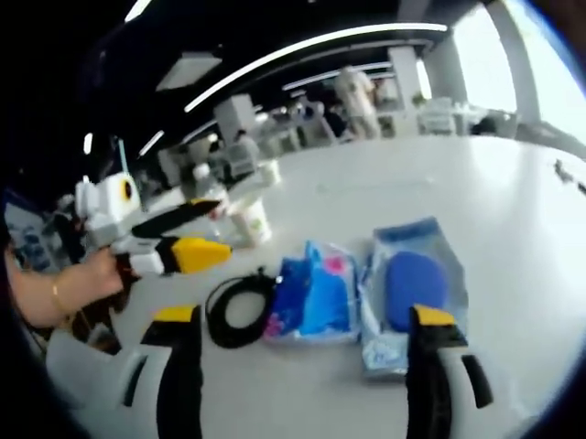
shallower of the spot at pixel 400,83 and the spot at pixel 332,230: The spot at pixel 332,230.
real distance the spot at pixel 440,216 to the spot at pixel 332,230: 7.9in.
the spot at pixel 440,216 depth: 11.0in.
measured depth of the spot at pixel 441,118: 80.8in.
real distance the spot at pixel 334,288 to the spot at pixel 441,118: 127.4in.
